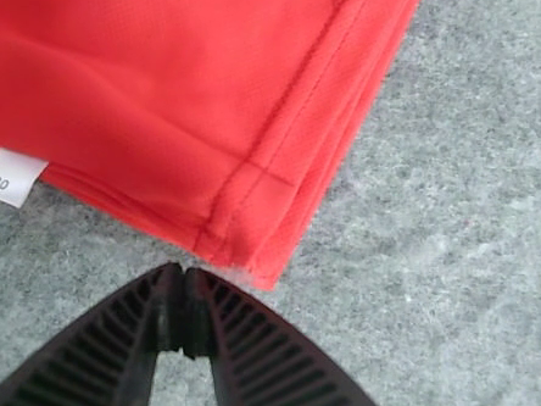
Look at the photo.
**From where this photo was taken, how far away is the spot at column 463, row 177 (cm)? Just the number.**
18.6

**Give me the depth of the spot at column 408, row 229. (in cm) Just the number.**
18.5

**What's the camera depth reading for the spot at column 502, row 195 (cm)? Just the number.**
18.6

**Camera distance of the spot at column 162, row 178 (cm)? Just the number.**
16.9

